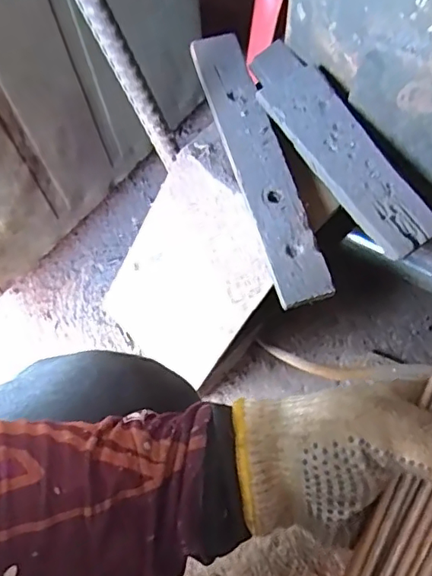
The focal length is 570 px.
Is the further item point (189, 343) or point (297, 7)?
point (189, 343)

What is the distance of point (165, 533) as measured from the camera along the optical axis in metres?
0.27

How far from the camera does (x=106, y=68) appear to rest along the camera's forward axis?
2.107ft

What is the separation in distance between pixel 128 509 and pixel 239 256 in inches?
12.82

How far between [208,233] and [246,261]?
49mm

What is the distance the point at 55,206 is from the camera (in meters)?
0.71

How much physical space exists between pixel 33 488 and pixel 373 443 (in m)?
0.16

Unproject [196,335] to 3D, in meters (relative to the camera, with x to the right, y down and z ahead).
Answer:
(-0.021, 0.051, 0.607)

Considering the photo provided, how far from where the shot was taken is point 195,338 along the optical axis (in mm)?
609

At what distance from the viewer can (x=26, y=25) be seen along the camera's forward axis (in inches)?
20.72

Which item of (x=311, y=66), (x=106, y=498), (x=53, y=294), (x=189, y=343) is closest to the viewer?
(x=106, y=498)

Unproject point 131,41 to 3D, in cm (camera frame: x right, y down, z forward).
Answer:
(-10.0, -29.3, 68.6)

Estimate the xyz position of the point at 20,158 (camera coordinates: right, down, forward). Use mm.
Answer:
(-204, -135, 606)

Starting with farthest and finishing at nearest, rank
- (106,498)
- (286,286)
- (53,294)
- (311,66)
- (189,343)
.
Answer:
(53,294), (189,343), (311,66), (286,286), (106,498)

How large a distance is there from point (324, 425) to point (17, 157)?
0.47 meters

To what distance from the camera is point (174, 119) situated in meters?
0.83

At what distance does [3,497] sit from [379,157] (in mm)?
413

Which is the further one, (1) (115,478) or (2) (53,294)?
(2) (53,294)

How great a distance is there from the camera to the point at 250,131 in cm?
54.6

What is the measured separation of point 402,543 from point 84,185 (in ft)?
1.94

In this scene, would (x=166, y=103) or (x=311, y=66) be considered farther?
(x=166, y=103)

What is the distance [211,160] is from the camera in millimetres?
556

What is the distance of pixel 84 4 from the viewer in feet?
1.41
